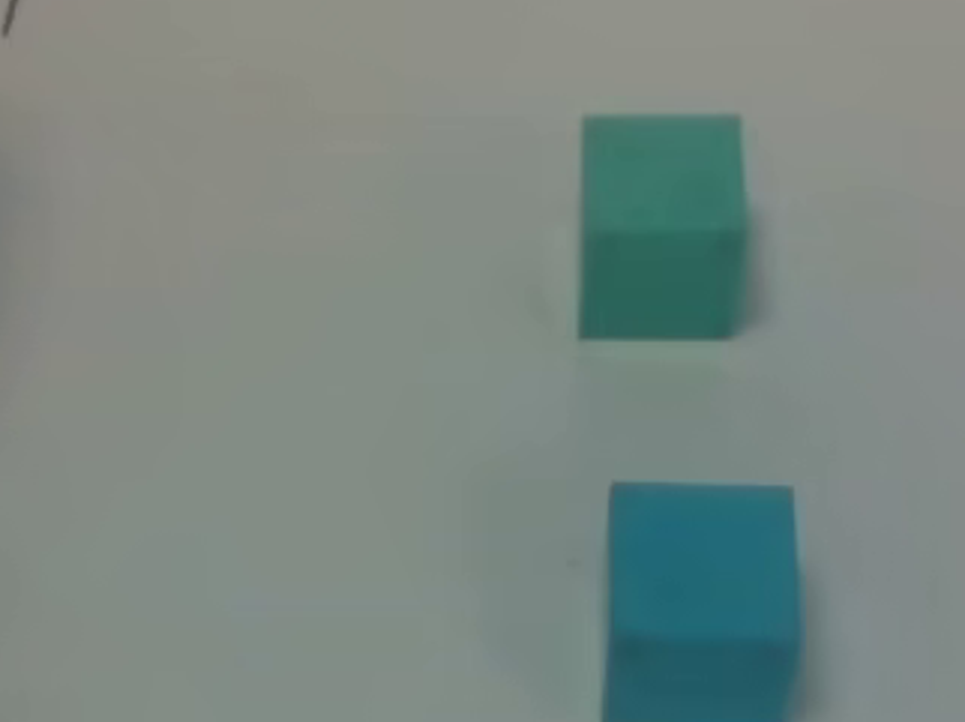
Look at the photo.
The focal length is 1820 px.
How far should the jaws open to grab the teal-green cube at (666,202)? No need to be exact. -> 4 cm.
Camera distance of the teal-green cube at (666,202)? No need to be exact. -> 45 cm.
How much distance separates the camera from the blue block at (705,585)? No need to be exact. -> 38 cm.
